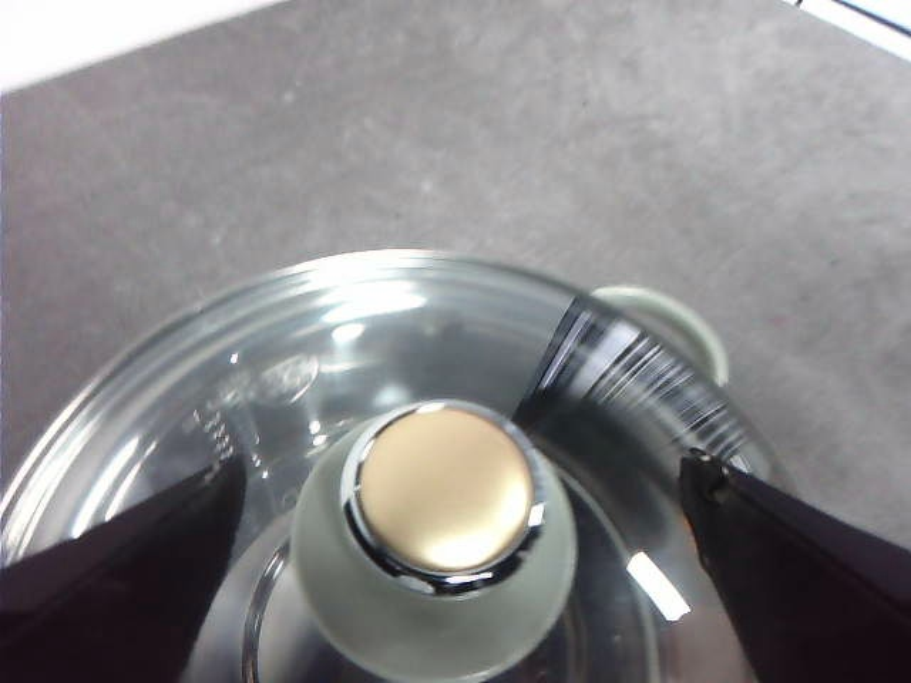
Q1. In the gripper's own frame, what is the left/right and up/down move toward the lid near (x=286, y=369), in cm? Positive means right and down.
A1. (-6.8, 2.4)

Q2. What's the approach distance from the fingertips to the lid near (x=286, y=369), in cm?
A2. 11.2

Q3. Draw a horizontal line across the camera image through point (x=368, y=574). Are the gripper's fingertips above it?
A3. yes

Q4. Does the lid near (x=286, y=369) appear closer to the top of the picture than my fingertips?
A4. yes

